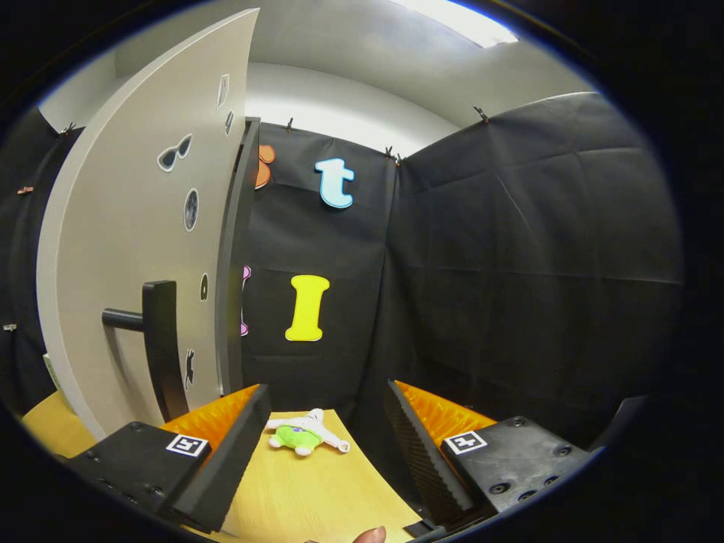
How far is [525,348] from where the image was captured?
0.528m

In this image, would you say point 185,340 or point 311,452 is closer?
point 185,340

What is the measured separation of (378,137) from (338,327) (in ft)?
4.068

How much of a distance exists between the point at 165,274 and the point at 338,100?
60.22 inches

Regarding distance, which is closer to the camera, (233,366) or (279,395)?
(233,366)

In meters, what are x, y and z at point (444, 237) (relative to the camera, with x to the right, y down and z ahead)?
(0.318, -0.147, 0.879)

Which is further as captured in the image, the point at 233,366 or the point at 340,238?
the point at 340,238

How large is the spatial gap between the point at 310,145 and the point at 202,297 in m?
1.030

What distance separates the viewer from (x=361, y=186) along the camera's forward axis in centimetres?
114.4

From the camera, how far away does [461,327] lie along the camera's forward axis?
75.0 centimetres

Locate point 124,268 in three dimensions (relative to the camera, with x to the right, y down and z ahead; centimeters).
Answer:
(-12.4, -0.3, 8.2)

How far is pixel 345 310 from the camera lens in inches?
44.02

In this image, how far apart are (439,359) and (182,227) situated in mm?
876

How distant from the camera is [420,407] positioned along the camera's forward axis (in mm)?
107

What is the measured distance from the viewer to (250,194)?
53.2cm

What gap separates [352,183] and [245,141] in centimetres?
78.5

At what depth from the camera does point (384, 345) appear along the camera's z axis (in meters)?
1.108

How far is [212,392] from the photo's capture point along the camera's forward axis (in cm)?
28.4

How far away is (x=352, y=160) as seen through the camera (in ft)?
3.694

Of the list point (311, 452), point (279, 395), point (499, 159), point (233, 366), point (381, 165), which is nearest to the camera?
point (233, 366)

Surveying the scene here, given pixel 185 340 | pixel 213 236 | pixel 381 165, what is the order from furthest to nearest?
pixel 381 165
pixel 213 236
pixel 185 340

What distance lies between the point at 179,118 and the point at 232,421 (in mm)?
222

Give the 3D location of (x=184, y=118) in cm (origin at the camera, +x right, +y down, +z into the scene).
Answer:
(-12.5, -13.4, 10.8)
